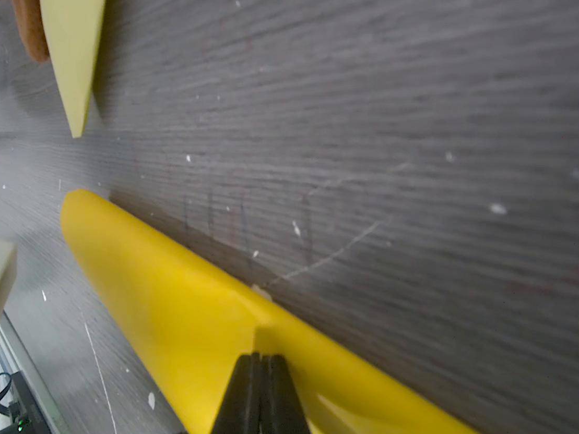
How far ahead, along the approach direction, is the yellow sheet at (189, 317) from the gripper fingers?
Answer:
About 2.3 centimetres.
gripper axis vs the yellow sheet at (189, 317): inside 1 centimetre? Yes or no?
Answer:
No.
